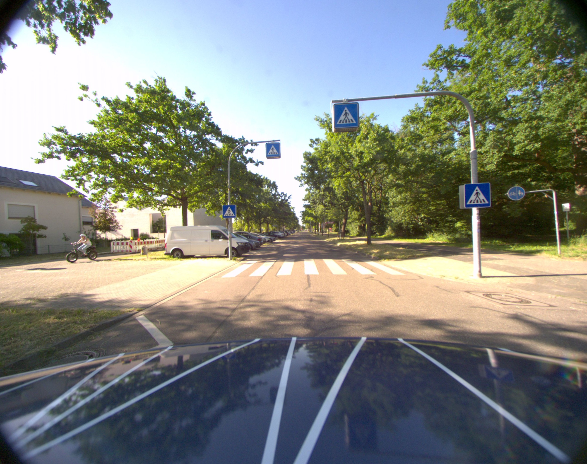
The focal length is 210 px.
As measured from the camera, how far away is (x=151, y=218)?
45165mm

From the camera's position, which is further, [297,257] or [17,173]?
[17,173]

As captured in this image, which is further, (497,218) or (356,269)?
(497,218)

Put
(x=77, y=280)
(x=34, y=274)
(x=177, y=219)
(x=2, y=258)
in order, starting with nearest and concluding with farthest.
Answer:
1. (x=77, y=280)
2. (x=34, y=274)
3. (x=2, y=258)
4. (x=177, y=219)

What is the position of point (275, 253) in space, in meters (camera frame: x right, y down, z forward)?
(-1.45, 1.47, 15.86)

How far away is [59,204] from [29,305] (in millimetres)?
28163

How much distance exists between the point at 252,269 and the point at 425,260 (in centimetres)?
860

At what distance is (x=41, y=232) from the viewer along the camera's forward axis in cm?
2233

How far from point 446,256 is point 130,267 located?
1687cm

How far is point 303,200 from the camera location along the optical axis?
118 feet

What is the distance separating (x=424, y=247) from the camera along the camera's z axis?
15.7 meters

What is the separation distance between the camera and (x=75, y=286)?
708 centimetres

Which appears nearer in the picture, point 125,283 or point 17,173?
point 125,283

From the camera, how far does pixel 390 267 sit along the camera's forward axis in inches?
371

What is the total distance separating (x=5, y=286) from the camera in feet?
24.2

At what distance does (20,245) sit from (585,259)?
1502 inches

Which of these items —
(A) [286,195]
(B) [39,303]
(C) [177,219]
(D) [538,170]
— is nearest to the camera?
(B) [39,303]

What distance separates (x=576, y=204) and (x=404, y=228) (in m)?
13.9

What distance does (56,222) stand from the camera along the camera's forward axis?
77.6ft

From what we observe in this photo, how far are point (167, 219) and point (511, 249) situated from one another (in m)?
51.1

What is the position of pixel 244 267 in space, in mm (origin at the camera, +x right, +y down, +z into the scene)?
(-2457, 1628, 10119)

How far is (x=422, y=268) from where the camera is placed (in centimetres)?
882

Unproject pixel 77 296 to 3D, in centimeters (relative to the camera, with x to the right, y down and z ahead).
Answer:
(-637, 181, 603)
